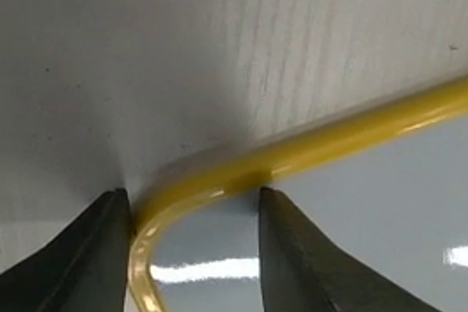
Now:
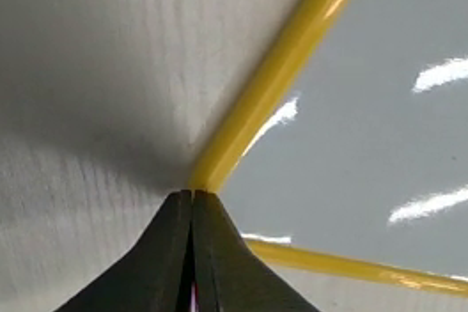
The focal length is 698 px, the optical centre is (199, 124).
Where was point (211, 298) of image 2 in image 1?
on the gripper
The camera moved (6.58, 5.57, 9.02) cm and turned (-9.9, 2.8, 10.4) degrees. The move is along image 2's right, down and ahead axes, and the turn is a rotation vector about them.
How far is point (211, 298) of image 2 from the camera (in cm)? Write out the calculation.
Match in image 1: it moves with the camera, so can't triangulate
Depth by eye ≈ 8.8 cm
